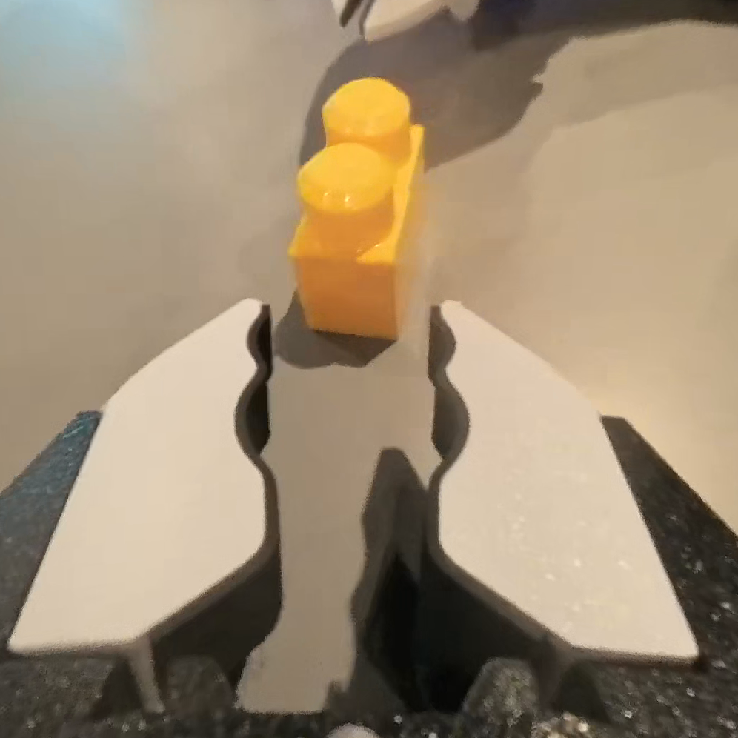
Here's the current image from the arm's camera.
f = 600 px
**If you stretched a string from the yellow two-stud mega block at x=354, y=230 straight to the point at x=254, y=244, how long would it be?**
7.8 centimeters

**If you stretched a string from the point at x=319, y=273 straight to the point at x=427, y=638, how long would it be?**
10.3 centimeters

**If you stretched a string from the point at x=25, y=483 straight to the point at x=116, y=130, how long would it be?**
24.5 centimeters

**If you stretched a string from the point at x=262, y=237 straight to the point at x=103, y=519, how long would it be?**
17.1 centimeters

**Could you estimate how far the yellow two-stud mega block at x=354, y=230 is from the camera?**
16.3 centimeters

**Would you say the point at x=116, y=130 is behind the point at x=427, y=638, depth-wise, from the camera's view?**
yes

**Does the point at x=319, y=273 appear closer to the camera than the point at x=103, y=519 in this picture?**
no

